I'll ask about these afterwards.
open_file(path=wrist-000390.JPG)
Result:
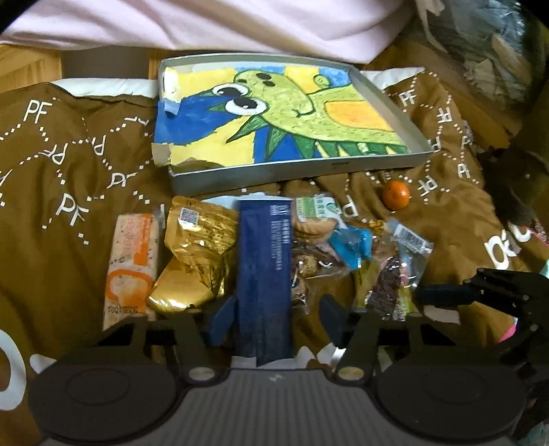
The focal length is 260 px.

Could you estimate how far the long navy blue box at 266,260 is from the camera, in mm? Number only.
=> 178
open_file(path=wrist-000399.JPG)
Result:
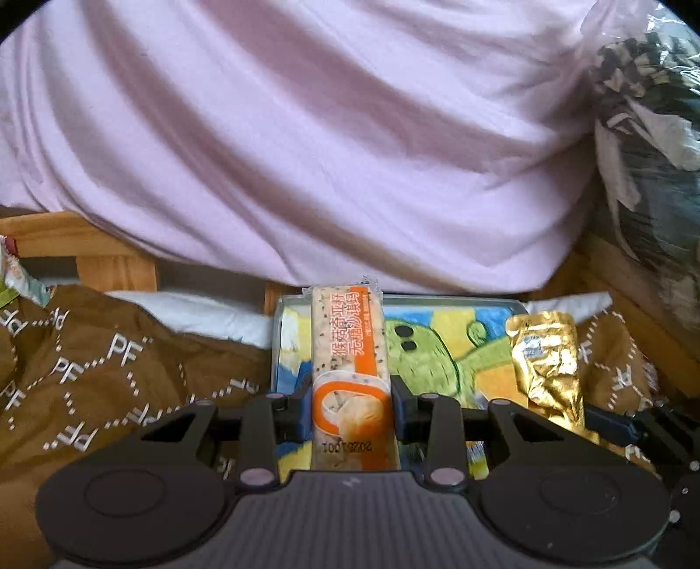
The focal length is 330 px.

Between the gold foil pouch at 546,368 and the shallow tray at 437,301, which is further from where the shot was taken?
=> shallow tray
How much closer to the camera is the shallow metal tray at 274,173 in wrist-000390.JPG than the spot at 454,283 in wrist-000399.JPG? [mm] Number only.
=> 187
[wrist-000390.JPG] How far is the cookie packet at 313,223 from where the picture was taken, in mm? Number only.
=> 211
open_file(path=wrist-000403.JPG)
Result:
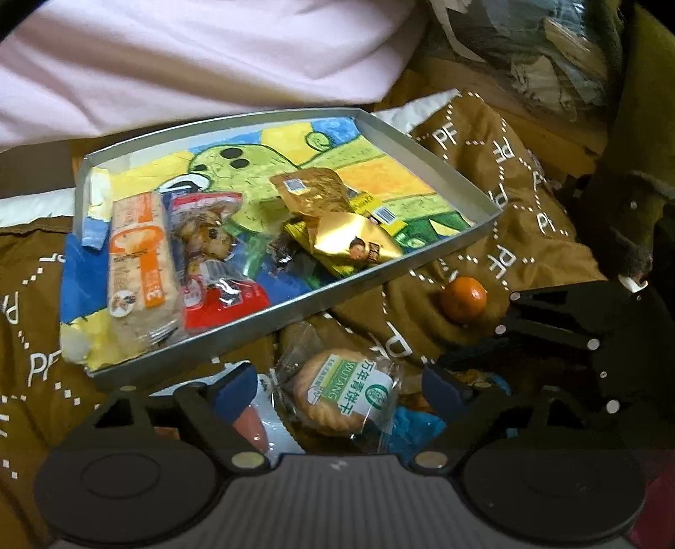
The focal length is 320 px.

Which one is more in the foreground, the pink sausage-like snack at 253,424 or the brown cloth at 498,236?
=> pink sausage-like snack
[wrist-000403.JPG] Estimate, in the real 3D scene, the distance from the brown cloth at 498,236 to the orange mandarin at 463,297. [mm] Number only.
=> 143
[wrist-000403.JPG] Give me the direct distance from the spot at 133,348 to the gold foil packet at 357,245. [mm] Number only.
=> 141
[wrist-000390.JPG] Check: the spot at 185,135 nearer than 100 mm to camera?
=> no
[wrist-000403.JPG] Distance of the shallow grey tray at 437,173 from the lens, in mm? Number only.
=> 323
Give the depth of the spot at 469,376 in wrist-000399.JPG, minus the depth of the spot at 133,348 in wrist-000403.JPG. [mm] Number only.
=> 263
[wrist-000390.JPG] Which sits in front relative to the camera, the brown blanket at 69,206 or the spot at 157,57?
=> brown blanket at 69,206
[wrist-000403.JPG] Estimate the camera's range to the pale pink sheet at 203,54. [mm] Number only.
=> 222
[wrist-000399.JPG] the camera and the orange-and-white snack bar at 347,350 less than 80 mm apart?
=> no
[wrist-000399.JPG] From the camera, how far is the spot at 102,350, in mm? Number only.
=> 246
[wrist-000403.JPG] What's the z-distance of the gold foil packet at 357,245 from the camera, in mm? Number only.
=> 196
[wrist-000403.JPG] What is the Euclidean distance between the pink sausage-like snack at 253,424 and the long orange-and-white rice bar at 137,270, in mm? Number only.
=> 94
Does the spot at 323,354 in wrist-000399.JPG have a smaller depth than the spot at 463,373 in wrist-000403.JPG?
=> yes
